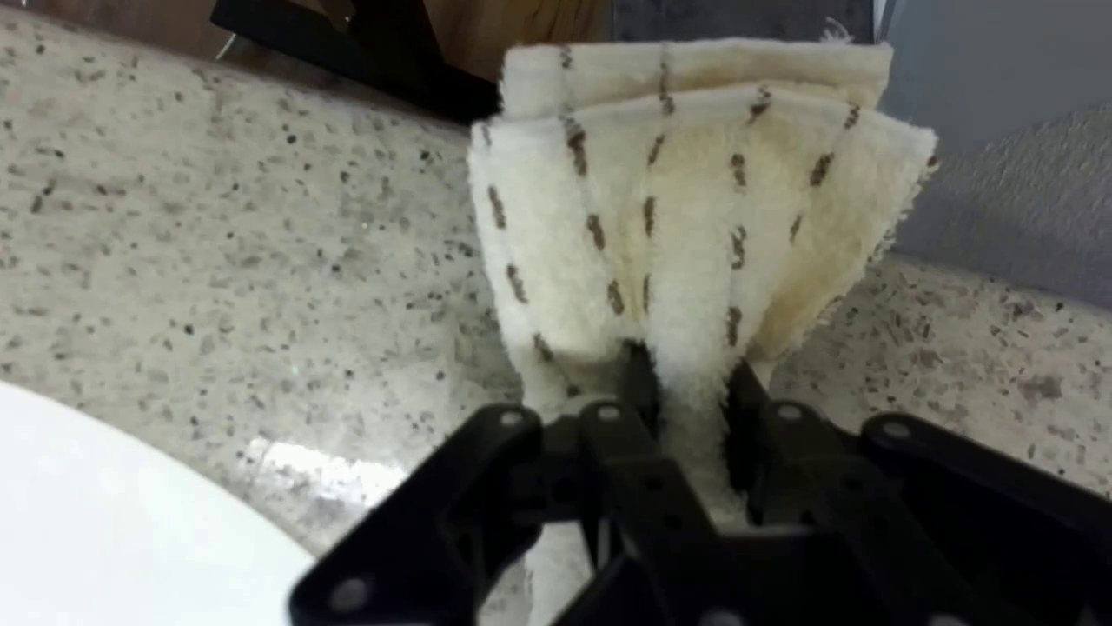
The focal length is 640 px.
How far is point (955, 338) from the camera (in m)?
0.189
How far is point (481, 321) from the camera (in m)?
0.178
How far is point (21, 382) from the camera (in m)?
0.169
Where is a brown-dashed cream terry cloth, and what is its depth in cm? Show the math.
Pixel: (697, 175)
Endpoints: (496, 116), (833, 301)
Size in the image = √((833 - 496)² + (301 - 116)²) = 384 px
Physical size ≈ 9.0 cm
Distance from the camera = focal length · physical size / size in the image = 640 · 9.0 / 384 = 15.0 cm
